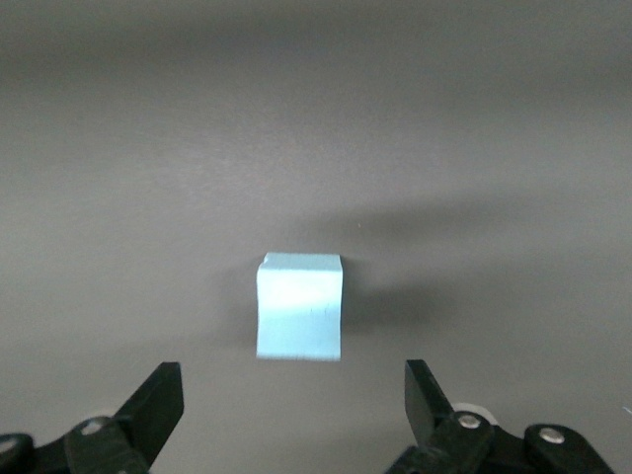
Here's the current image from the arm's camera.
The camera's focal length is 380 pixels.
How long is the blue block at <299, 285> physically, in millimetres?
approximately 77 millimetres
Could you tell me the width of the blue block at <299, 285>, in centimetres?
approximately 5.5 centimetres
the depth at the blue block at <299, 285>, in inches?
approximately 10.0 inches
